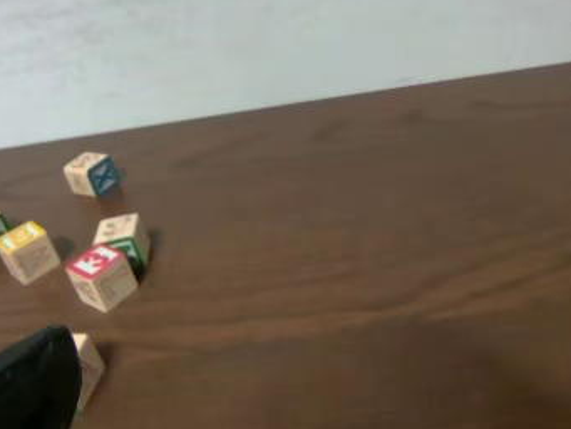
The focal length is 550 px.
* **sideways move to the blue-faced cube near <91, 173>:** 8.6 inches to the left
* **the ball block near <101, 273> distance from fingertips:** 11.8 inches
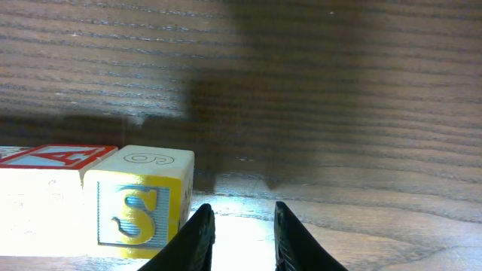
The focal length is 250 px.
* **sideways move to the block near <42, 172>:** 2.4 inches to the left
